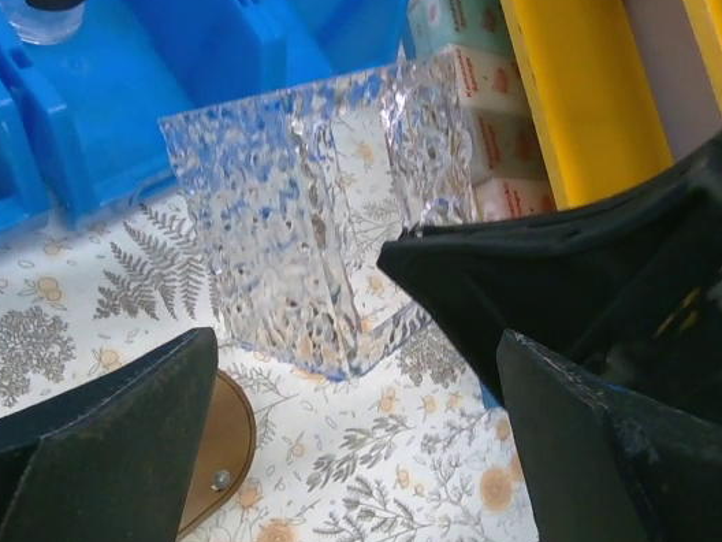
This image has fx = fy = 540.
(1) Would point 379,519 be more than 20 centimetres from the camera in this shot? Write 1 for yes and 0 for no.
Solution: 1
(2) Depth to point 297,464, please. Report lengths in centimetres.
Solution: 39.6 centimetres
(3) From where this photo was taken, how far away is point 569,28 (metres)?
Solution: 0.502 metres
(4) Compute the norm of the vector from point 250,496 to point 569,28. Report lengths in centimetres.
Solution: 49.0 centimetres
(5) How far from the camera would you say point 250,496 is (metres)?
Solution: 0.372 metres
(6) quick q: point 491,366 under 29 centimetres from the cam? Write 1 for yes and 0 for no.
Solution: 1
